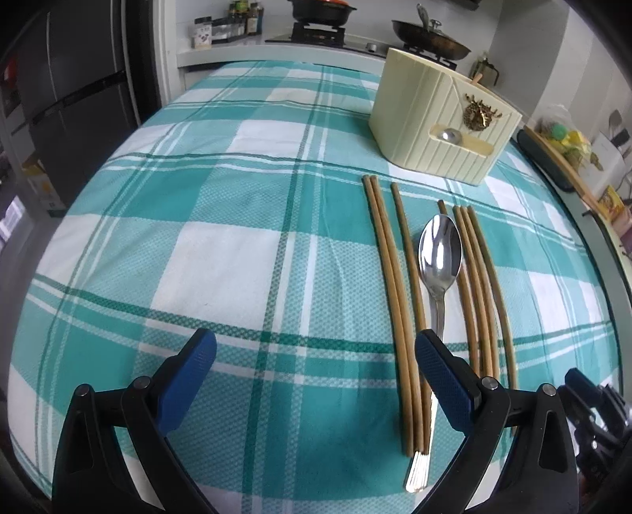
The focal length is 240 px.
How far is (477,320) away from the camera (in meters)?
0.15

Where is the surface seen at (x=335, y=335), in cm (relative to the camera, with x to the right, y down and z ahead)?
(1.3, 4.3, 13.9)

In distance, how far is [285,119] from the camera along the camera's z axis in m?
0.28

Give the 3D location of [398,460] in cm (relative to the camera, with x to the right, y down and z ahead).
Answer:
(4.8, 11.4, 9.9)

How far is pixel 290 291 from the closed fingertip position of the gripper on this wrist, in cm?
3.0

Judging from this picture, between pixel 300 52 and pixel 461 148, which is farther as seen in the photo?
pixel 300 52

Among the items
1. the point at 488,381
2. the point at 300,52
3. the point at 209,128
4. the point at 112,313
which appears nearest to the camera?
the point at 488,381

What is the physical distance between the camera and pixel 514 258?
0.666 feet

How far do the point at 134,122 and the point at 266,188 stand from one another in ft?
2.47

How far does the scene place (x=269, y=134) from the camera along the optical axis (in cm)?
25.4

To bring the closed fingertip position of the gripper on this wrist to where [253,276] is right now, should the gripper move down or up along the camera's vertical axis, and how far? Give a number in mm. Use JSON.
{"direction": "up", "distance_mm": 26}

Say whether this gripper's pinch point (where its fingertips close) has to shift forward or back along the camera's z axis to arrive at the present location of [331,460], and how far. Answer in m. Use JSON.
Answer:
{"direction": "back", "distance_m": 0.032}

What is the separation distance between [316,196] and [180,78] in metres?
0.70

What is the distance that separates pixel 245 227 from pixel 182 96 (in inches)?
14.72

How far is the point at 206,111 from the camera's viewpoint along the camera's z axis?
11.21 inches

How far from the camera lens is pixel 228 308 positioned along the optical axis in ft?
0.46

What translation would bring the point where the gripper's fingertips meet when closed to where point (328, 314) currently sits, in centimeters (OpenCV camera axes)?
(0.9, -0.3, 1.7)

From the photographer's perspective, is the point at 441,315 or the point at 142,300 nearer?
the point at 142,300

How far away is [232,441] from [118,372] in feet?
0.27

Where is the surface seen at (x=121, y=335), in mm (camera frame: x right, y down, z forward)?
(-125, 48, 116)

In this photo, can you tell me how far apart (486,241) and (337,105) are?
0.30 m

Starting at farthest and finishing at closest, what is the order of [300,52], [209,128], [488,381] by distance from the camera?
[300,52], [209,128], [488,381]

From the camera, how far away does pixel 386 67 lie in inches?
8.67

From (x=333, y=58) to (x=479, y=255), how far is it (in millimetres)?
615

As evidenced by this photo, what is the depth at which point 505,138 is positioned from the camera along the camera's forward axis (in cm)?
19.5

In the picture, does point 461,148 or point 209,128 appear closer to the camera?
point 461,148

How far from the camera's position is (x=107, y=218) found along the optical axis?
0.532 feet
